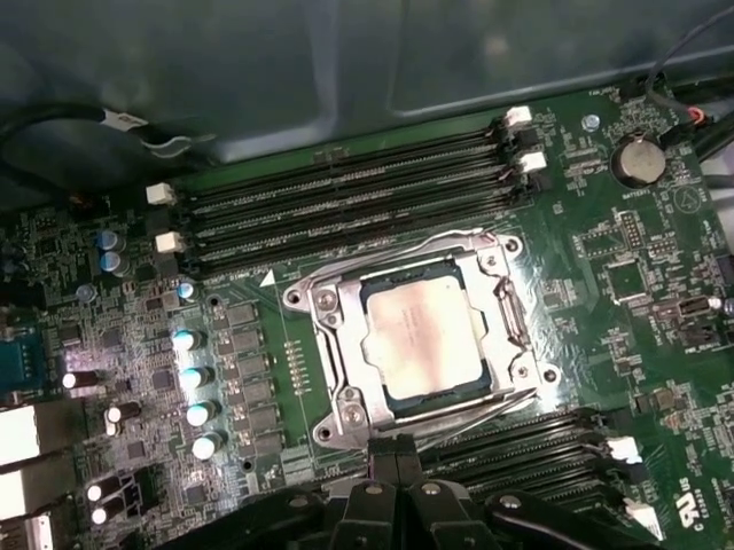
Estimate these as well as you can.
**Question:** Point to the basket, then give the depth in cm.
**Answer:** not in this picture

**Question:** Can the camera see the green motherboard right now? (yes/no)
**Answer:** yes

